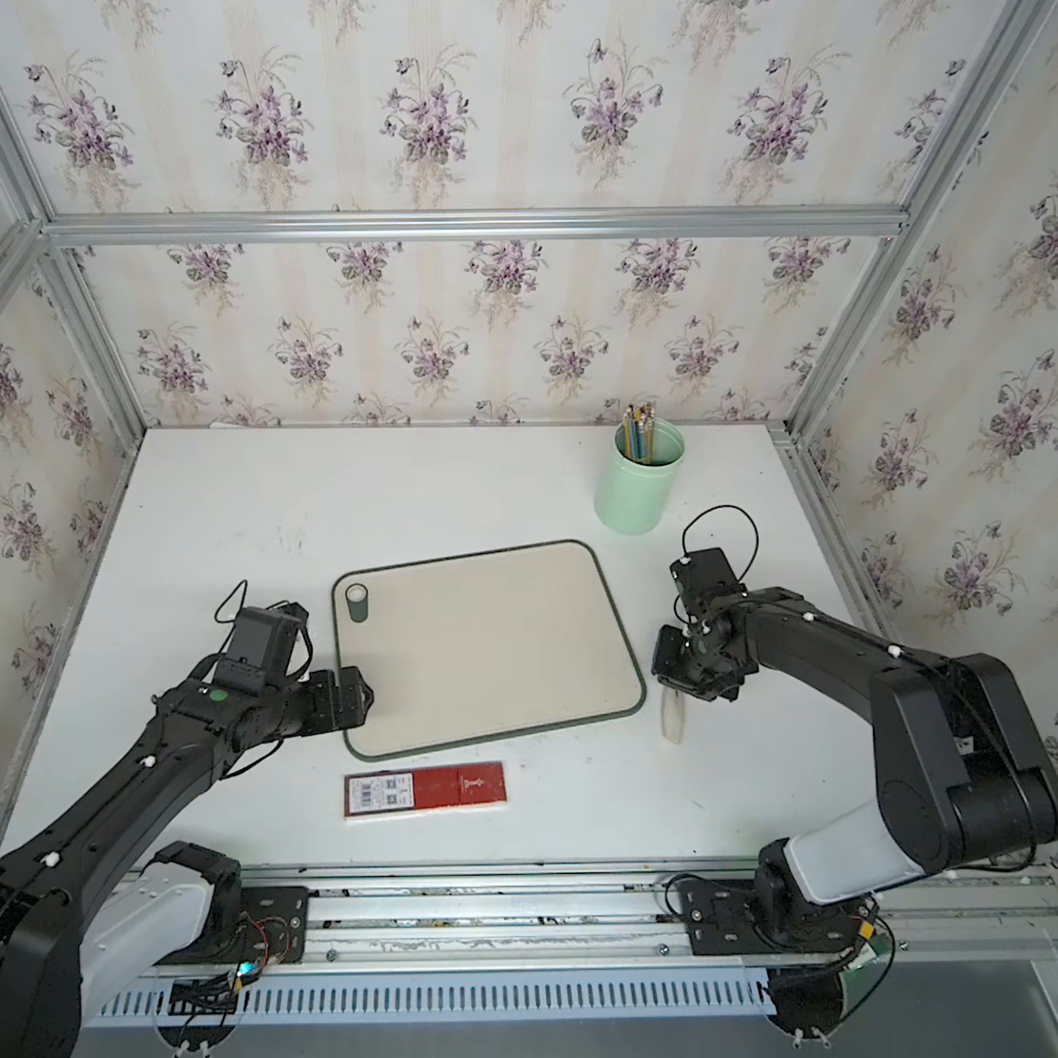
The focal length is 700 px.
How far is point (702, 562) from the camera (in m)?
0.774
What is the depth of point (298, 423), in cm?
126.3
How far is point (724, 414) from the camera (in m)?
1.272
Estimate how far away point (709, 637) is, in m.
0.706
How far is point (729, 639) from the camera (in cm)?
69.0
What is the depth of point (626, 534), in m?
1.086
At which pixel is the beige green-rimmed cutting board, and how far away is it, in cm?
(493, 642), 96.6 cm
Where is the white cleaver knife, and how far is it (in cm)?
(671, 697), 89.9 cm
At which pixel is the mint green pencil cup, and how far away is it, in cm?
(635, 490), 102.8 cm
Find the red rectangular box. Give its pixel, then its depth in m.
(448, 786), 0.826 m
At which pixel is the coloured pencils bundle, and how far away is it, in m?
(638, 422), 0.993 m
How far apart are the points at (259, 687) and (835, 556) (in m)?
0.900
